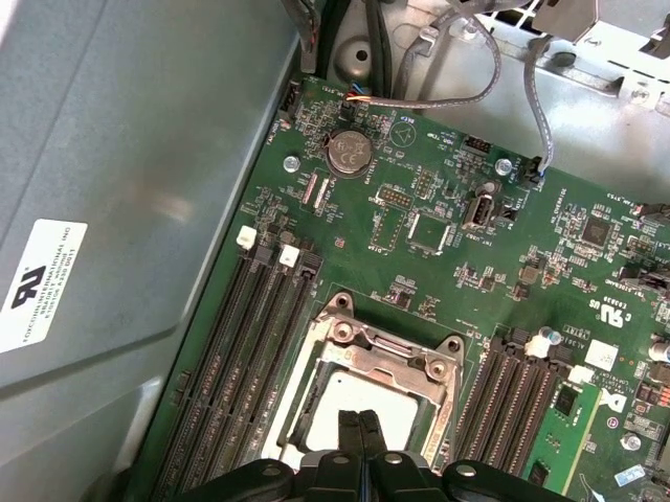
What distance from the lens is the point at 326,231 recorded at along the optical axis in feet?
0.643

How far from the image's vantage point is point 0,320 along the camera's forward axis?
8.2 centimetres

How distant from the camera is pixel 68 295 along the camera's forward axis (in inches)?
3.94

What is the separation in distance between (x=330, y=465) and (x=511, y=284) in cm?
13.0

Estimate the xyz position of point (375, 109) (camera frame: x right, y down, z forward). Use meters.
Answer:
(0.019, -0.070, 0.198)

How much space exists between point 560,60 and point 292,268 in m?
0.175

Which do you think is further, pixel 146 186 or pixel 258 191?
pixel 258 191

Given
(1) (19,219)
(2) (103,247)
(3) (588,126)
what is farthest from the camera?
(3) (588,126)

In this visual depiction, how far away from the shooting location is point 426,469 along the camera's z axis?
0.348 feet

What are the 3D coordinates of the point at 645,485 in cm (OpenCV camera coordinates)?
(14.3, 10.6, 18.9)

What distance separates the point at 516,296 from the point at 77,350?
175mm

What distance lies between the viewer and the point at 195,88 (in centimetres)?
12.2

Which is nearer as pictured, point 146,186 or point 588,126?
point 146,186

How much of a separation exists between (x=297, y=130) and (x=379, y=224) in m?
0.060

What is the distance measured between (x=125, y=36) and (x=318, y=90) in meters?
0.123

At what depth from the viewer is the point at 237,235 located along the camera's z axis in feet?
0.645

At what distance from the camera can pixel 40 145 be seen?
7.5 centimetres

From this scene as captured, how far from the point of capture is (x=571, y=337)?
19.2 centimetres

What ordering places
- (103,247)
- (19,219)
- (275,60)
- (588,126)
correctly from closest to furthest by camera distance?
(19,219), (103,247), (275,60), (588,126)

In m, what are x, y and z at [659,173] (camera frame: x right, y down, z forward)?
(0.165, -0.042, 0.209)

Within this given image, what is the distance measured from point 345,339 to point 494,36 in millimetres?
172

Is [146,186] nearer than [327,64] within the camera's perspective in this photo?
Yes

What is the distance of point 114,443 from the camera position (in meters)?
0.178
